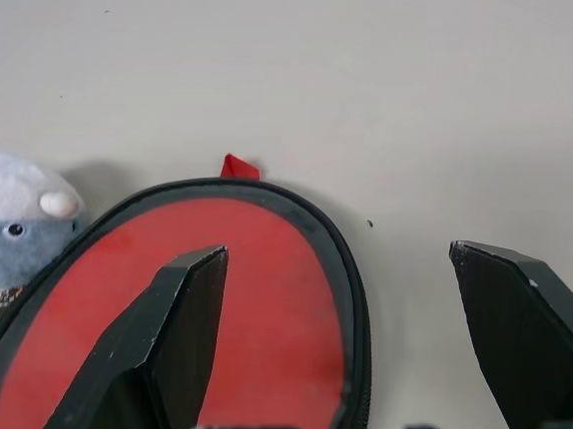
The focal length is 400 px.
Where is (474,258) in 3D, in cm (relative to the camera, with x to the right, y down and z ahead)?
(4.4, 1.0, 9.0)

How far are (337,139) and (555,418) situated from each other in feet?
0.567

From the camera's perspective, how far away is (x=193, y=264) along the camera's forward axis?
0.264 ft

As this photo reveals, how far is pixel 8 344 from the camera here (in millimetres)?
194

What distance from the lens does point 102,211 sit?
0.247m

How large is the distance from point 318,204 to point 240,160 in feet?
0.177

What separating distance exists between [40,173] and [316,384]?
0.587 feet

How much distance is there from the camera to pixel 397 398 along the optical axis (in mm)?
147

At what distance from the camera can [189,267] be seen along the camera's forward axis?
0.258ft

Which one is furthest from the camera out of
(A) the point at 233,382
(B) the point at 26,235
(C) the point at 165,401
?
(B) the point at 26,235

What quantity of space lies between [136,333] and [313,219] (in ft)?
0.407

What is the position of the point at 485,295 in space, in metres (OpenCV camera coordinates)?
(0.044, 0.018, 0.085)

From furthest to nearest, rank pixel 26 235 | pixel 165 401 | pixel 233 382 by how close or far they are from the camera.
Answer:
pixel 26 235
pixel 233 382
pixel 165 401

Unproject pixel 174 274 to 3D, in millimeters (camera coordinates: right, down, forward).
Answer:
(-22, 12, 76)

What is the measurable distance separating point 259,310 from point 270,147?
0.104 metres

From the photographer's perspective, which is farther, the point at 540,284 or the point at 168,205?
the point at 168,205

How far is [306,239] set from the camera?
0.173m

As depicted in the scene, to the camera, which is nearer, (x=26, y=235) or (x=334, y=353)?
(x=334, y=353)

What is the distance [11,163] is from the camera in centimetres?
20.6

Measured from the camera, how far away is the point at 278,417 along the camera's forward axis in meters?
0.139

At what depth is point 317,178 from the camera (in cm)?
21.0

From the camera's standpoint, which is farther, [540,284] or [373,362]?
[373,362]

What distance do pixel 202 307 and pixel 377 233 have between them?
0.122 metres
